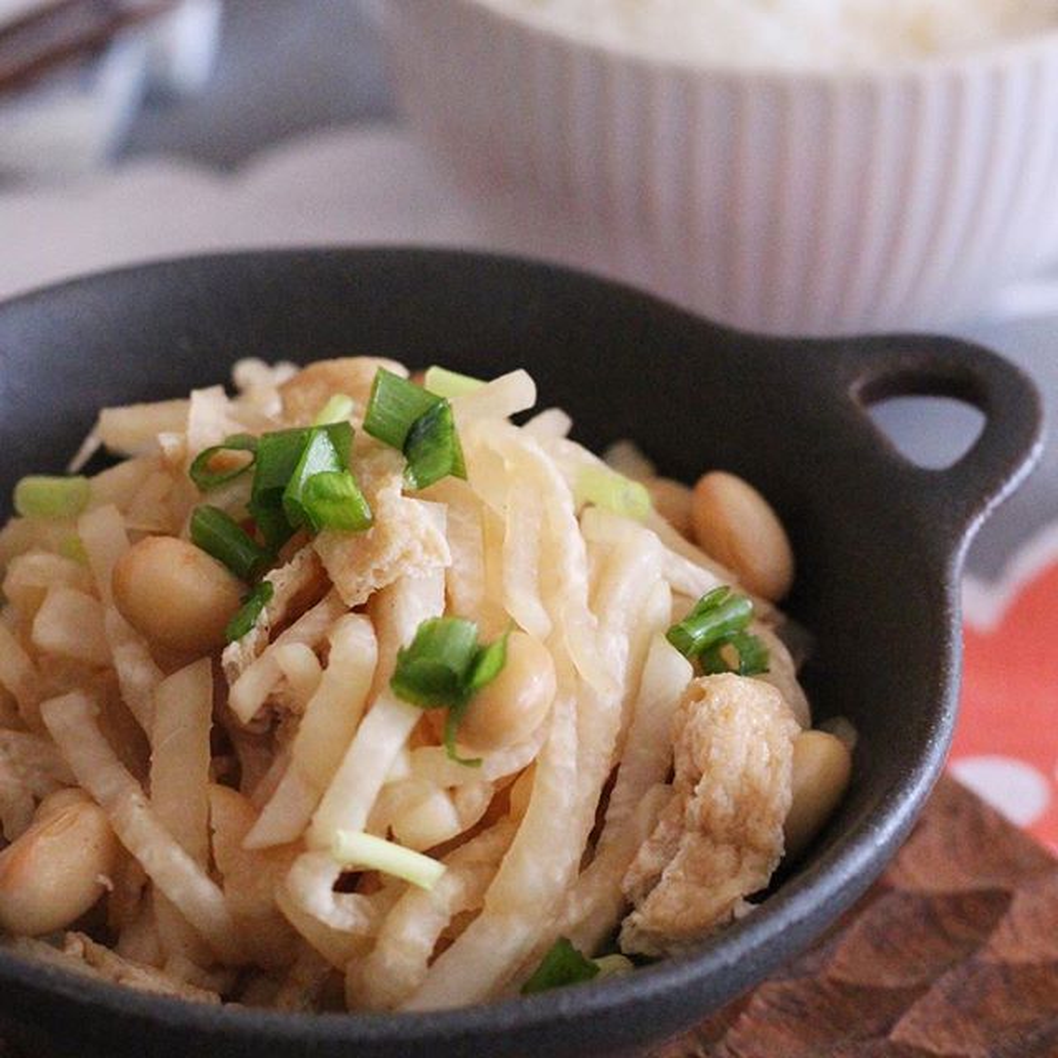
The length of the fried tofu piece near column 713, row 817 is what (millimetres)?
About 28 mm.

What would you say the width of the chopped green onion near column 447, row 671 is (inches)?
0.4 in or so.

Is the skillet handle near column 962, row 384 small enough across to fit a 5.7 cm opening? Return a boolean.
true

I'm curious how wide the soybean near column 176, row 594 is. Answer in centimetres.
Somewhere near 1.1 cm.

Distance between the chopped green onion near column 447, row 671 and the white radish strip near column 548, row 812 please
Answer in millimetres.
~17 mm

